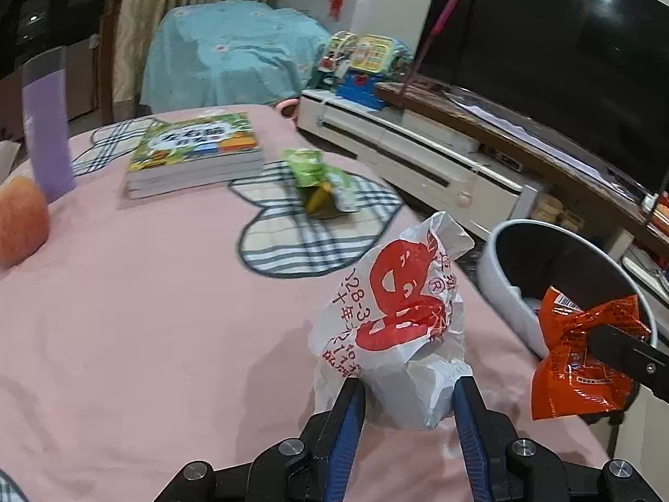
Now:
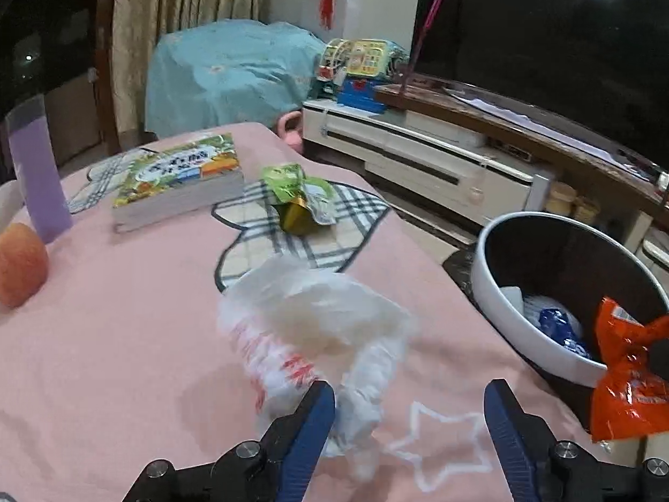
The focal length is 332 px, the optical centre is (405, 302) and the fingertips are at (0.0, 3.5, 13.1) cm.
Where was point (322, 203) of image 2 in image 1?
[340, 191]
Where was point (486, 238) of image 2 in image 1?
[495, 240]
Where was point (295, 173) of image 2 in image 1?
[316, 159]
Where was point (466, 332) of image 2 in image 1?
[481, 324]
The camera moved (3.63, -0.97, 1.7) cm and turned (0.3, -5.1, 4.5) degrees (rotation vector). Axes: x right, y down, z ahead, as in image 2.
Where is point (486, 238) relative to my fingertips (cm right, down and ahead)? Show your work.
Same point in image 1: (495, 240)
Lens distortion: small
Without the rotation = (495, 240) rotated by (-0.3, 5.1, -4.5) degrees = (522, 232)
Shift in x = 522 - 486 = 36 px
Pixels from centre = 522 - 405 = 117 px
Depth = (focal length * move right - pixels from centre * move ahead) / shift = (332 * 3.63 - 117 * 1.7) / 36 = (1205.16 - 198.9) / 36 = 1006.26 / 36 = 28.0 cm
Right of the camera: about 7.1 cm
Down from the camera: about -5.7 cm
From the fingertips = (right, down, depth) - fingertips = (7.1, -5.7, 28.0) - (0.0, 3.5, 13.1) = (7.1, -9.2, 14.9) cm
Between the fingers? no
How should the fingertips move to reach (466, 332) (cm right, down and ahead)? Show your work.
Same point in image 1: (481, 324)
Lens distortion: small
Without the rotation = (481, 324) rotated by (-0.3, 5.1, -4.5) degrees = (514, 319)
Shift in x = 514 - 466 = 48 px
Pixels from centre = 514 - 405 = 109 px
Depth = (focal length * move right - pixels from centre * move ahead) / shift = (332 * 3.63 - 109 * 1.7) / 48 = (1205.16 - 185.3) / 48 = 1019.86 / 48 = 21.2 cm
Right of the camera = (x - centre x) * depth / focal length = (466 - 405) * 21.2 / 332 = 3.9 cm
Down from the camera = (y - centre y) * depth / focal length = (332 - 302) * 21.2 / 332 = 1.9 cm
From the fingertips = (right, down, depth) - fingertips = (3.9, 1.9, 21.2) - (0.0, 3.5, 13.1) = (3.9, -1.6, 8.1) cm
Between the fingers? no
